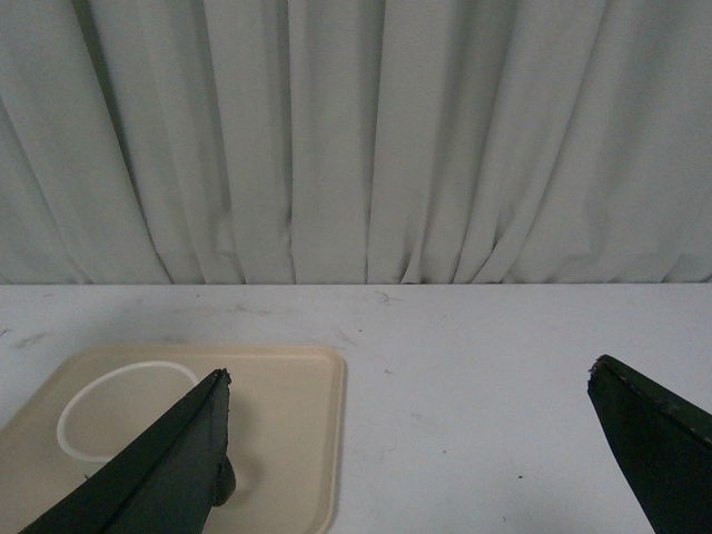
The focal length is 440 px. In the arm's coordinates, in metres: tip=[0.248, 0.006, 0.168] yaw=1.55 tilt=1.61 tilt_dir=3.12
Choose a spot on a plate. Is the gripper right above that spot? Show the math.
Plate: at (290, 423)
Going straight down, the gripper lands: below the image
Offset right in the image ≈ -0.075 m
Offset up in the image ≈ 0.227 m
Image right, in the arm's axes = (cos(yaw), sin(yaw)) = (cos(1.55), sin(1.55)) = (0.021, 1.000)
Image up, in the arm's axes = (-sin(yaw), cos(yaw)) = (-1.000, 0.021)
Move = offset right × image right + offset up × image up = -0.075 × (0.021, 1.000) + 0.227 × (-1.000, 0.021) = (-0.229, -0.070) m
Goal = tip + move = (0.248, 0.006) + (-0.229, -0.070) = (0.019, -0.064) m
Distance to move = √((-0.229)² + (-0.070)²) = 0.239 m
Lined up (within 0.02 m)? 0.239 ≥ 0.02, so no
